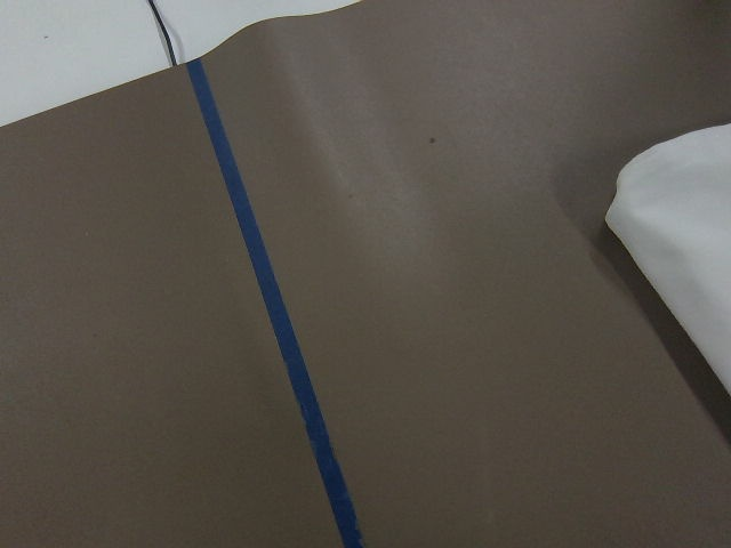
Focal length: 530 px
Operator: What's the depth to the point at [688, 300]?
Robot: 28.4 centimeters
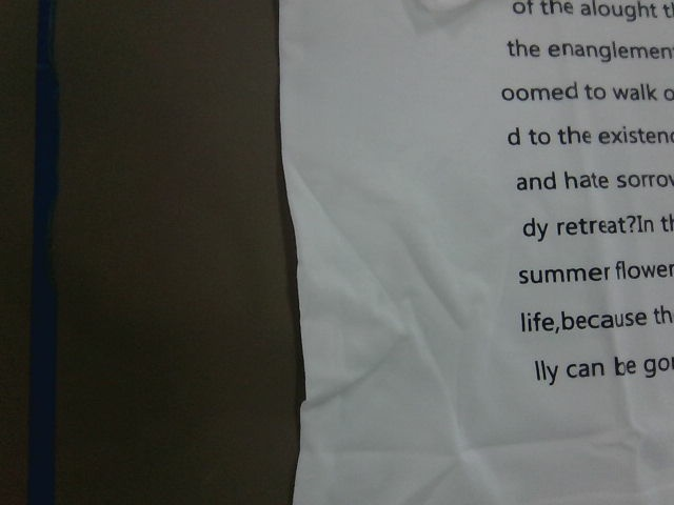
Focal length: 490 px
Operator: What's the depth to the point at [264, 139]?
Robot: 22.3 centimeters
